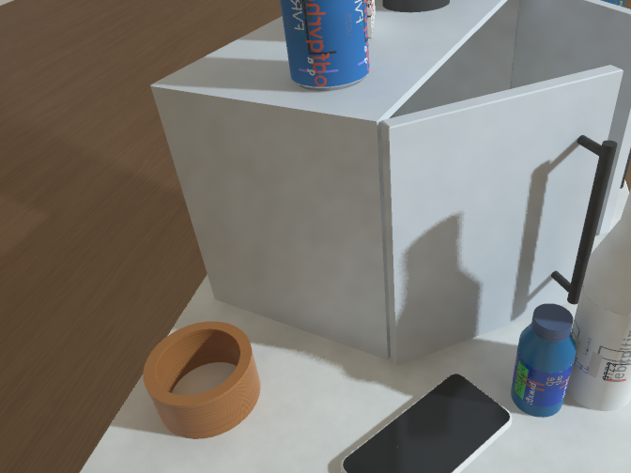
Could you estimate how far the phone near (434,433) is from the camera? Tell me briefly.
Somewhere near 45.9 centimetres.

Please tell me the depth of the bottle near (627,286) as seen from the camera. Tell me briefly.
38.4 centimetres, roughly.

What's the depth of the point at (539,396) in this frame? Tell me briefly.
Approximately 45.1 centimetres.

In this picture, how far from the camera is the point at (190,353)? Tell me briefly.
Depth: 54.5 centimetres.

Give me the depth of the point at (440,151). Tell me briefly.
Depth: 40.3 centimetres.

